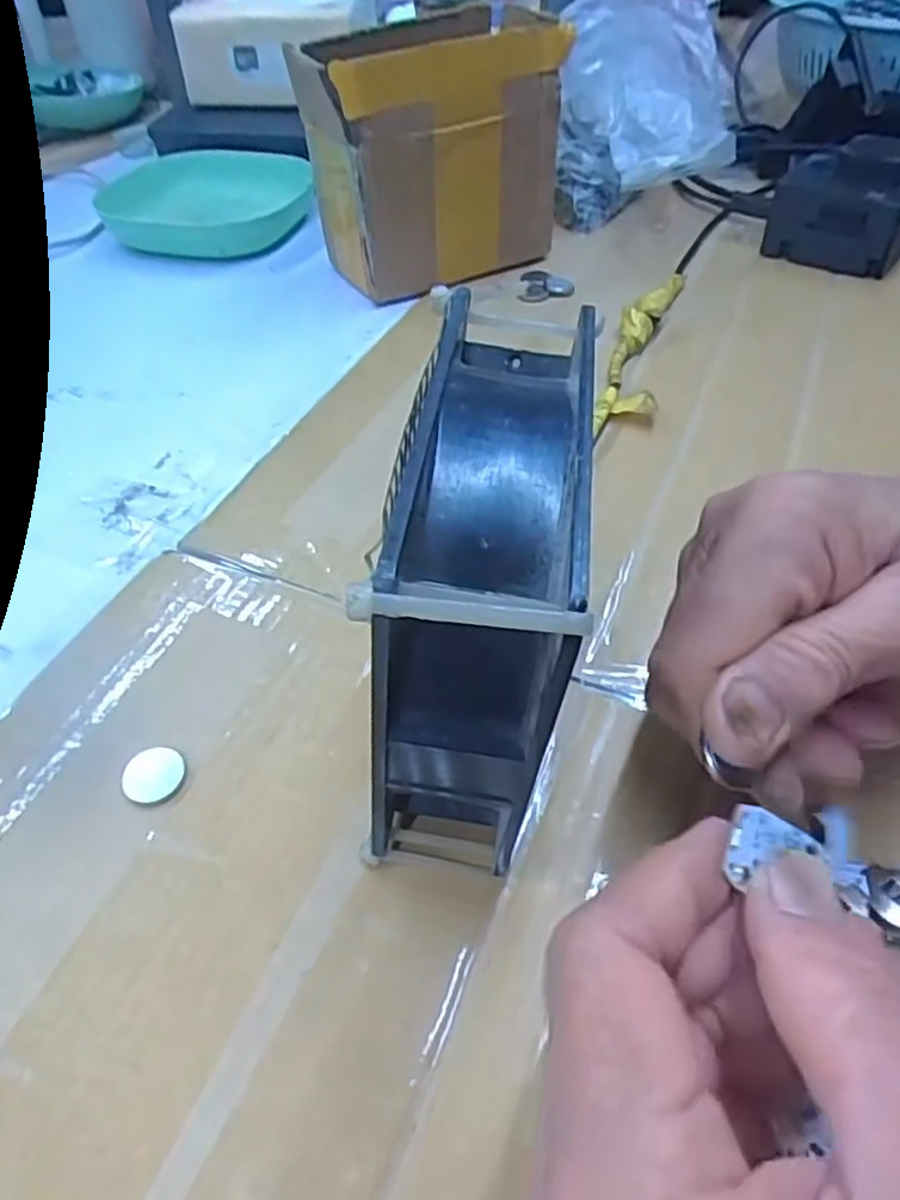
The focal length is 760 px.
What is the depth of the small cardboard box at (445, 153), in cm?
44.5
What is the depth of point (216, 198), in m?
0.52
